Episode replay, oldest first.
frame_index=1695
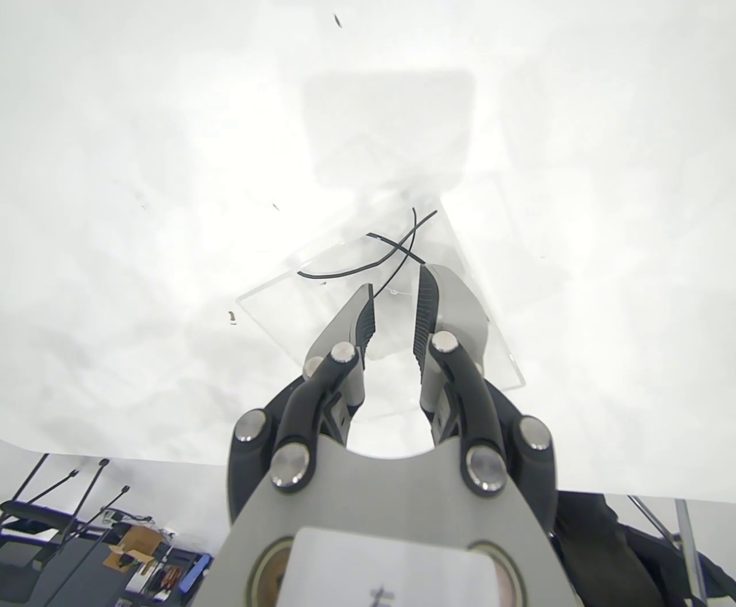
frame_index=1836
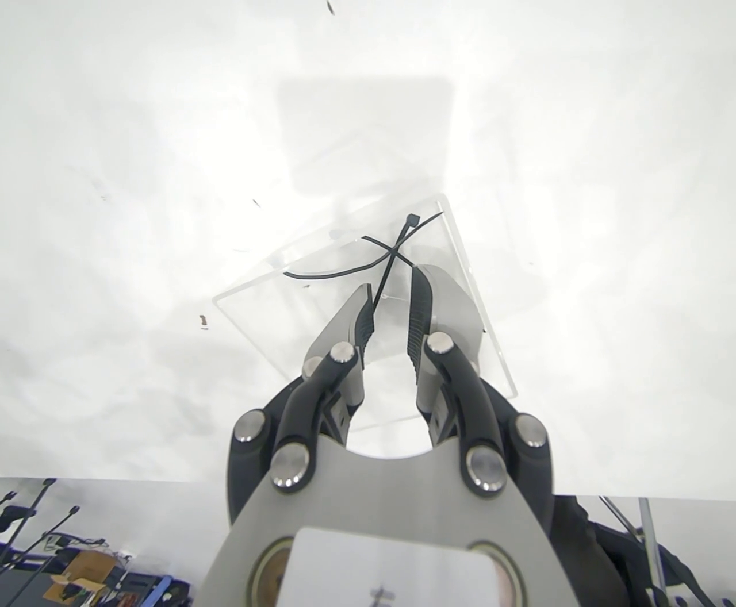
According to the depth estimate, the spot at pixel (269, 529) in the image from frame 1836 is 4.8 cm from the camera.
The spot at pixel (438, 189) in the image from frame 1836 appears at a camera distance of 11.2 cm.
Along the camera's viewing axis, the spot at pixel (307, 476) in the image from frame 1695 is 5.6 cm out.
